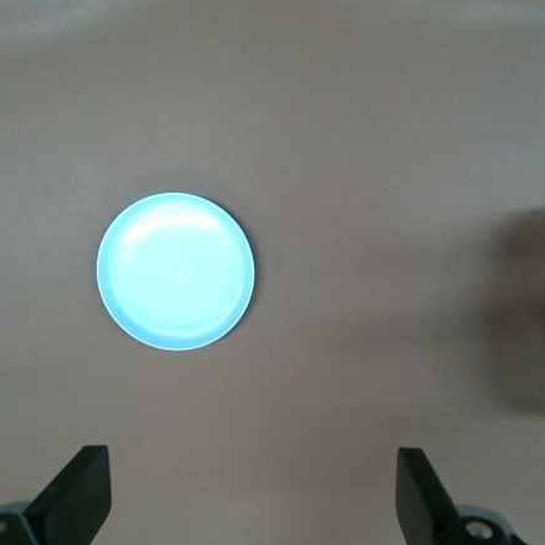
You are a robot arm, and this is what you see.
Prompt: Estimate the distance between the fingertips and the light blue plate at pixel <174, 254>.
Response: 45 cm

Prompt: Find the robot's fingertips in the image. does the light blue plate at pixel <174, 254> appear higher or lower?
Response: higher

